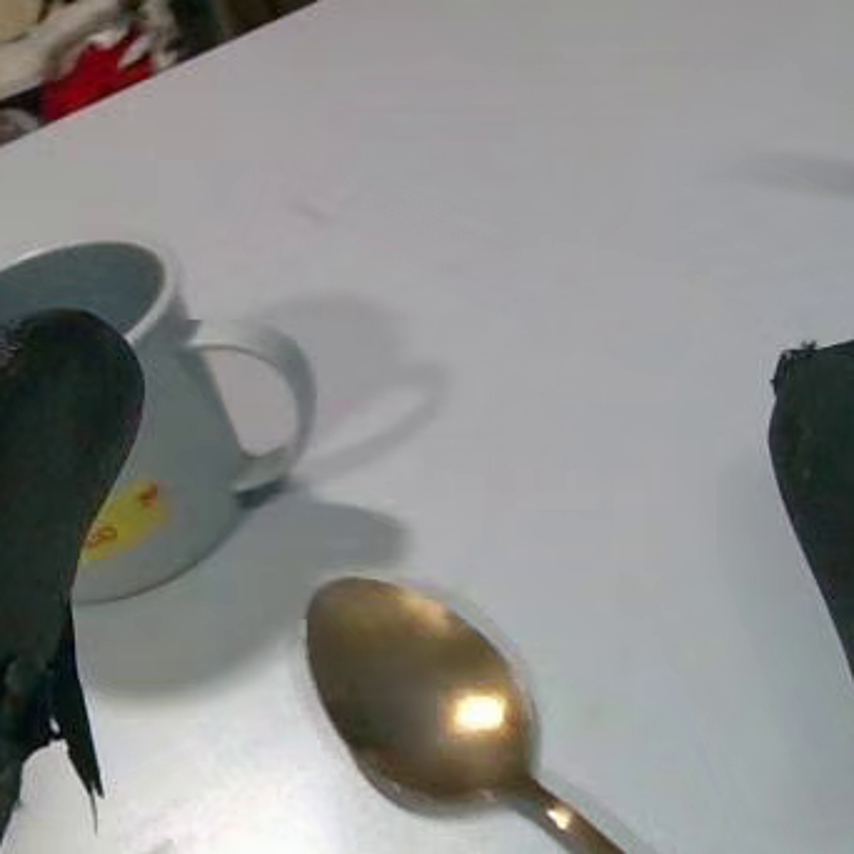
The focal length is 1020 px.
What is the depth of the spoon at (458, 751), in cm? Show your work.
Real span ≈ 3.8 cm
Edge pixels: (391, 796), (532, 702)
Span in the image = √((532 − 391)² + (796 − 702)²) = 169 px
Distance = focal length × real span ÷ span in the image = 1020 × 3.8 ÷ 169 = 22.9 cm
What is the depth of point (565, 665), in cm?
24.1
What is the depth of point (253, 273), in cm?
43.3
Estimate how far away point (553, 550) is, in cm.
27.1
